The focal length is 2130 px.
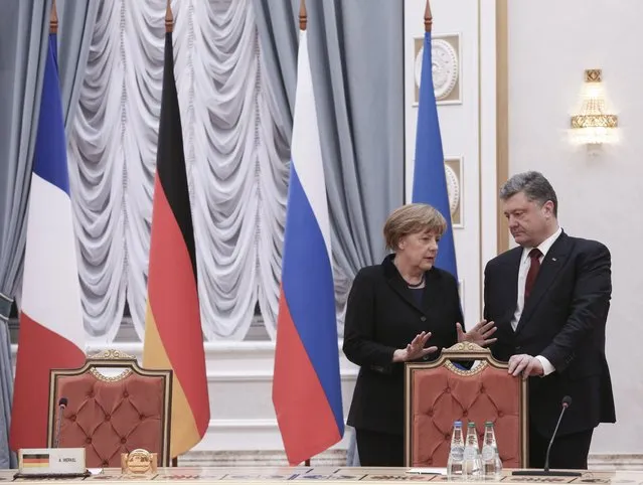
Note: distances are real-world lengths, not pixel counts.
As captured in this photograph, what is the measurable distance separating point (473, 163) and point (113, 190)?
2.24 m

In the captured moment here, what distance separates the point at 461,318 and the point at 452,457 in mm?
2259

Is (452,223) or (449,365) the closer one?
(449,365)

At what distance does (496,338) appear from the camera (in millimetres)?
8671

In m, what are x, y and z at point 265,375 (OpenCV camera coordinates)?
(-0.33, 0.79, 12.58)

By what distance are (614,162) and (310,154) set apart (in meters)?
2.32

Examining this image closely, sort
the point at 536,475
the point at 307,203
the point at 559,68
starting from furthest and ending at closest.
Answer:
the point at 559,68, the point at 307,203, the point at 536,475

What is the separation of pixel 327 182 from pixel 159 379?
167 inches

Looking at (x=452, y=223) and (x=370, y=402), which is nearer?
(x=370, y=402)

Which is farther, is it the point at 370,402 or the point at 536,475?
the point at 370,402

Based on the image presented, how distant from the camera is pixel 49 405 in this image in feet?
27.0

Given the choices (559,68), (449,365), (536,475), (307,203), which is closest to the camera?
(536,475)

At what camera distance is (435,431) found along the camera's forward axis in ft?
26.4

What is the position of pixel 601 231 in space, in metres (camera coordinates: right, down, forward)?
(1.59, -0.06, 12.15)

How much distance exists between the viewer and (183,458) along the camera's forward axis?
41.0 feet

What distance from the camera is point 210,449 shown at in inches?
494

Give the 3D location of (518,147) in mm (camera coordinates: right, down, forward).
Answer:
(1136, -548, 12282)

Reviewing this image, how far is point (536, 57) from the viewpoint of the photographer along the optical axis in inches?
484

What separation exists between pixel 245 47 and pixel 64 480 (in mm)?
6526

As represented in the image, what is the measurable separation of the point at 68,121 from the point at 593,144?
3.06 metres

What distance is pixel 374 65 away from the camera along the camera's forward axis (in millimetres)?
12436

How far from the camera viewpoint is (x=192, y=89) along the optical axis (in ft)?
42.1

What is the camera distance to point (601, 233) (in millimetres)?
12149
